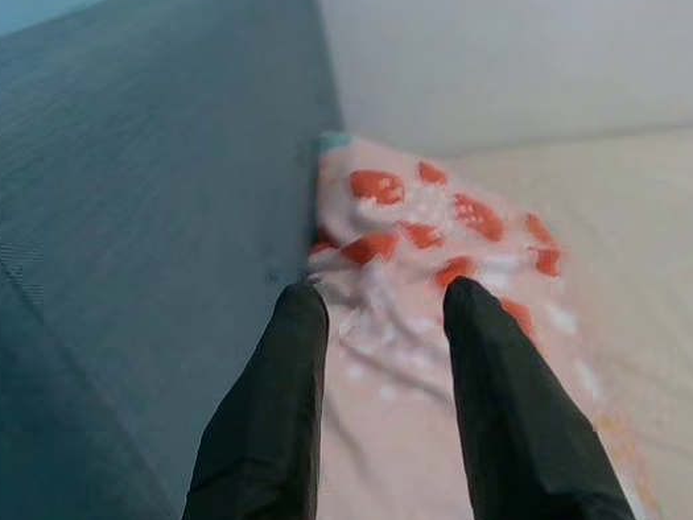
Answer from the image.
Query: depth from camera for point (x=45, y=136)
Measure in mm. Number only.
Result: 192
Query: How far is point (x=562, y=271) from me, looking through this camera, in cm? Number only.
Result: 60.7
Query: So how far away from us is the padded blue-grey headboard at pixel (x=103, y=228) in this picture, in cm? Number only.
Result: 21.9
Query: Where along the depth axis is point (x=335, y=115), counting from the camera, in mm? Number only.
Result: 937
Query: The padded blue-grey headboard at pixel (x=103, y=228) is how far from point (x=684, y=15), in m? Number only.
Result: 1.061
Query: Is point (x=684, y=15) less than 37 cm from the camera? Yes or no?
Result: No
